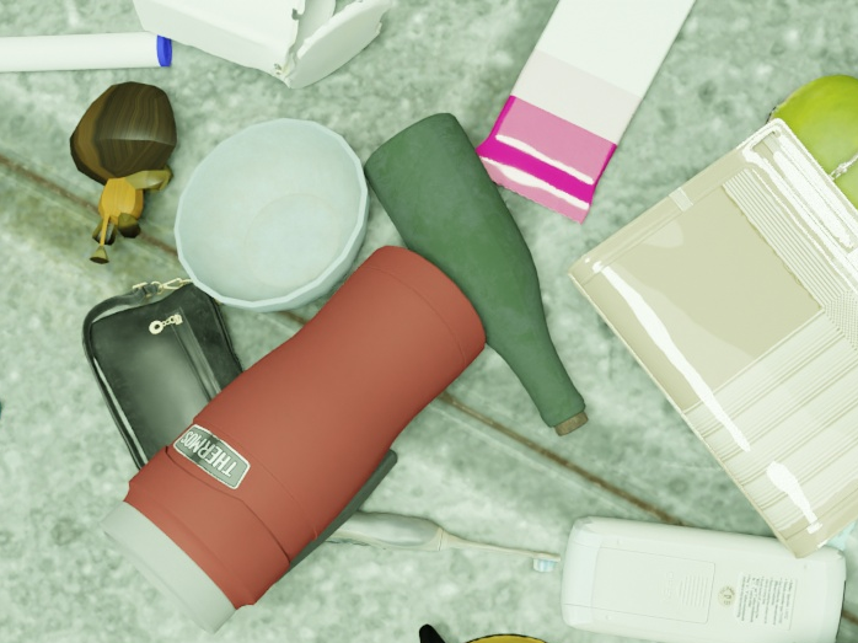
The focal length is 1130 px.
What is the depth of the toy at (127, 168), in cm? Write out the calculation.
Edges: (109, 87), (136, 236)
Physical size across the view: about 8.2 cm
Apparent size = sqrt((136 - 109)^2 + (236 - 87)^2) = 151 px
Depth = focal length * physical size / apparent size = 1130 * 8.2 / 151 = 61.4 cm
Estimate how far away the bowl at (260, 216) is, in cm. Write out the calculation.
Edges: (175, 216), (368, 214)
Physical size across the view: about 10.2 cm
Apparent size = sqrt((368 - 175)^2 + (216 - 214)^2) = 193 px
Depth = focal length * physical size / apparent size = 1130 * 10.2 / 193 = 59.7 cm
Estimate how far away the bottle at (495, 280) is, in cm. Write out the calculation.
Edges: (399, 131), (576, 429)
Physical size across the view: about 17.9 cm
Apparent size = sqrt((576 - 399)^2 + (429 - 131)^2) = 347 px
Depth = focal length * physical size / apparent size = 1130 * 17.9 / 347 = 58.3 cm
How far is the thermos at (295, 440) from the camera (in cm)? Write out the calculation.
Edges: (150, 579), (456, 283)
Physical size across the view: about 21.4 cm
Apparent size = sqrt((456 - 150)^2 + (579 - 283)^2) = 426 px
Depth = focal length * physical size / apparent size = 1130 * 21.4 / 426 = 56.8 cm
